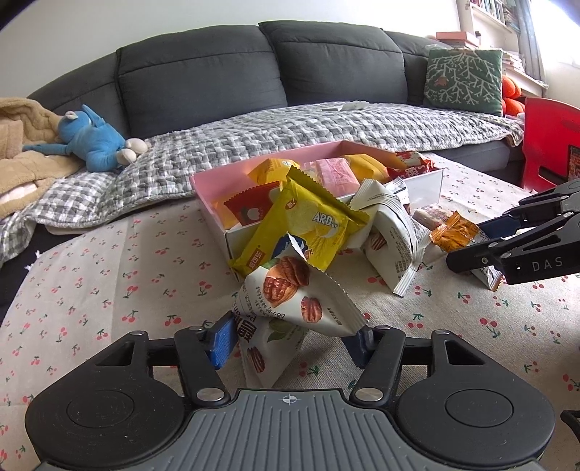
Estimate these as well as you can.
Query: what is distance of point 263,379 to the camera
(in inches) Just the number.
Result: 5.0
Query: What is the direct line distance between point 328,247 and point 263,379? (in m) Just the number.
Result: 0.091
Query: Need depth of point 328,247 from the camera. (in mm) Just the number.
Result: 176
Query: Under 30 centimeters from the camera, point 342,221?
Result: Yep
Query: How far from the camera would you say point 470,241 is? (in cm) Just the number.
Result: 19.3
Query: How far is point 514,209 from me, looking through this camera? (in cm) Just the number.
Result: 16.9
